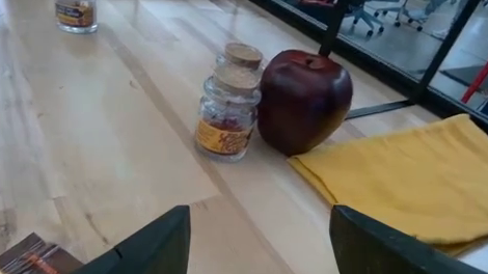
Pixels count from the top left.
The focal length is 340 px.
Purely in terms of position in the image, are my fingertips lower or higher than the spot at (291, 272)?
higher
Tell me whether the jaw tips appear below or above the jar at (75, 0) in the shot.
below
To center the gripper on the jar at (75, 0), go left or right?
left
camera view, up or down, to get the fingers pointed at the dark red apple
up
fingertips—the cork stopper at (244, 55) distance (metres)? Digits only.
0.175
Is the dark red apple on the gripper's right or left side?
right
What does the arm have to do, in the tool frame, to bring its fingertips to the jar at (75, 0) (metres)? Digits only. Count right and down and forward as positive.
(-0.174, -0.093, 0.285)
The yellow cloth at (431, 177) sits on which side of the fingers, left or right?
right
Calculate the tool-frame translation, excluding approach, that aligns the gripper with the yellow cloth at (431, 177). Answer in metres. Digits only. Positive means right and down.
(0.153, 0.052)
